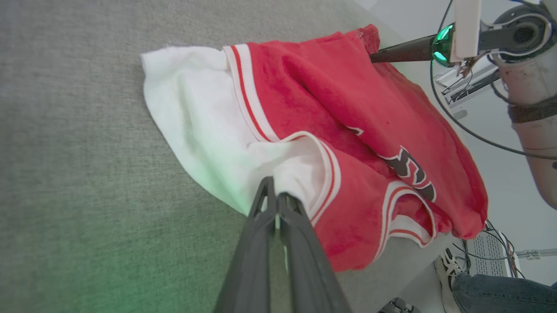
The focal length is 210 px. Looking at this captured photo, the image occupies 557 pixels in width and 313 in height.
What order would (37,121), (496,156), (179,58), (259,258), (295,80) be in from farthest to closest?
1. (496,156)
2. (295,80)
3. (179,58)
4. (37,121)
5. (259,258)

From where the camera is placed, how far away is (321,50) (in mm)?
206

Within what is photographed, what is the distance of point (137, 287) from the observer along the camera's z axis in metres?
0.09

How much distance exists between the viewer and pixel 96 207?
0.295 ft

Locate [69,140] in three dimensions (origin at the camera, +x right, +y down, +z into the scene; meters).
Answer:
(-0.090, -0.004, 0.091)

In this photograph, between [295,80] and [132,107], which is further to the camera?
[295,80]

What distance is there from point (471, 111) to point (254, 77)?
4.853 ft

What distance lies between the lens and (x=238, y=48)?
143 millimetres

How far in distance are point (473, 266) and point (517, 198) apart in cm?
45.1

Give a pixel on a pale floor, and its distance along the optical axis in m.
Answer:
[500, 174], 1.087 m

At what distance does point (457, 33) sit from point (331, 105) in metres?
0.19

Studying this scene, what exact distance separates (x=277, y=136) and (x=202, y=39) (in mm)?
82

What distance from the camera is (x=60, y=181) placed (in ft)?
0.28

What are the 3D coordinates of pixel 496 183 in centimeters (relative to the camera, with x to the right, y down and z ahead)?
(117.5, 18.3, 110.6)

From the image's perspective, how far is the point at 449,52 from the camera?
0.24 metres

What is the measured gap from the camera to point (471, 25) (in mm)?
218

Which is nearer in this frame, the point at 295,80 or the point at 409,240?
the point at 295,80

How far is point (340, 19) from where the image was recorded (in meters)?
0.27
